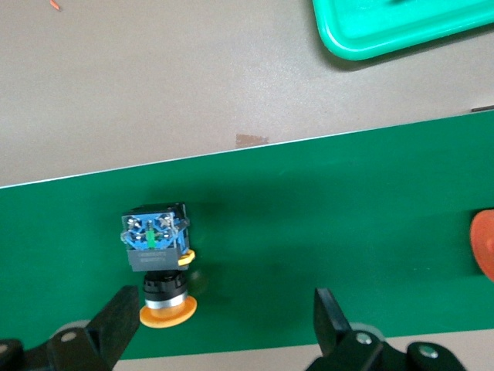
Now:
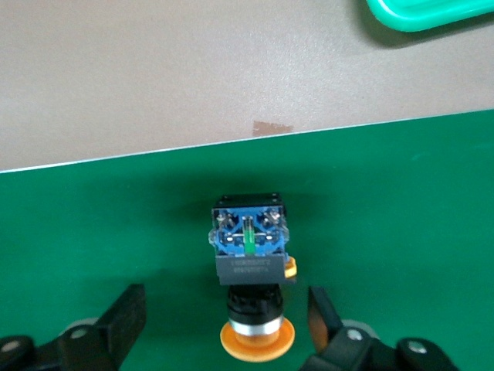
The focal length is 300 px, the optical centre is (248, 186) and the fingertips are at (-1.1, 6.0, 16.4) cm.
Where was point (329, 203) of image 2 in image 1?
[296, 203]
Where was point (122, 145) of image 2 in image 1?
[129, 157]
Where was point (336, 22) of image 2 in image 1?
[300, 52]
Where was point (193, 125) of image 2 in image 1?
[186, 139]
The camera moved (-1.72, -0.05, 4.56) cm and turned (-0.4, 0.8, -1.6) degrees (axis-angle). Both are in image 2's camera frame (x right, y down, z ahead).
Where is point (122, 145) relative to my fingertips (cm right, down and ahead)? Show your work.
Match in image 1: (129, 157)
Lens distortion: small
With the camera's turn undone = (129, 157) rotated by (0.4, -0.8, 1.6) degrees = (125, 151)
Disparity in y = 151 − 145 = 6 px, too small to triangulate
Estimated depth ≈ 23.4 cm
Right of the camera ≈ -10.0 cm
Down from the camera ≈ -3.2 cm
From the fingertips = (right, down, depth) − fingertips = (-10.0, -3.2, 23.4) − (-1.1, 6.0, 16.4) = (-8.9, -9.2, 7.0) cm
Would closing now pinch that exact spot? no
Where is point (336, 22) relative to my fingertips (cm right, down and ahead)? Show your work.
Match in image 1: (300, 52)
Lens distortion: small
With the camera's turn undone = (300, 52) rotated by (0.4, -0.8, 1.6) degrees = (300, 51)
Disparity in x = 300 − 336 = -36 px
Pixels from centre = 300 − 248 = 52 px
Depth = (focal length × move right − pixels from centre × move ahead) / disparity = (300 × (-1.72) − 52 × 4.56) / (-36) = (-516 − 237.12) / (-36) = -753.12 / (-36) = 20.9 cm
Right of the camera ≈ 6.2 cm
Down from the camera ≈ -11.6 cm
From the fingertips = (right, down, depth) − fingertips = (6.2, -11.6, 20.9) − (-1.1, 6.0, 16.4) = (7.3, -17.6, 4.5) cm
Would closing now pinch that exact spot? no
